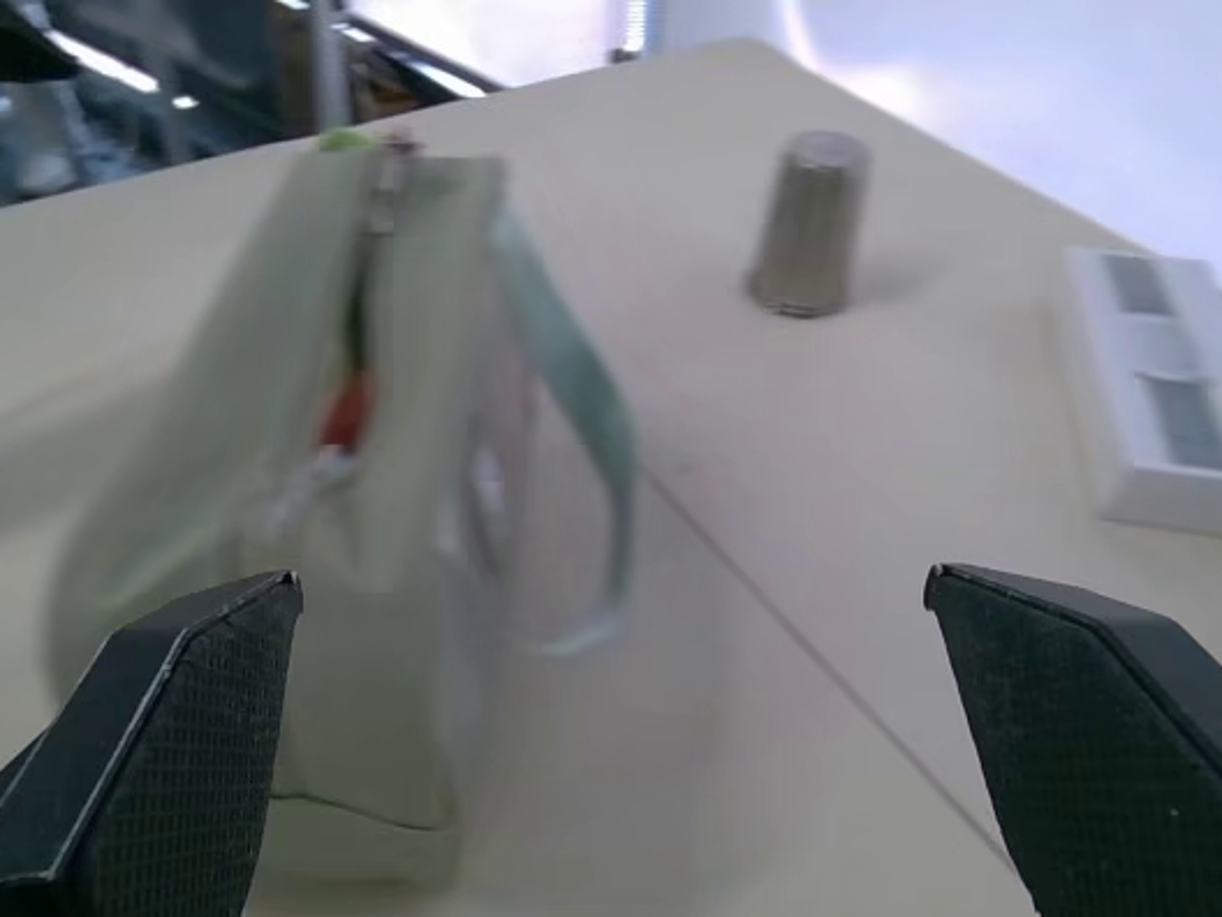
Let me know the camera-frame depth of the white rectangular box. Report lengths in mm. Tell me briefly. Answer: Roughly 429 millimeters.
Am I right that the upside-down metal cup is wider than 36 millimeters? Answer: yes
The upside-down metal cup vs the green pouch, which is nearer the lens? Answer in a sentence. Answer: It looks like the green pouch is nearer.
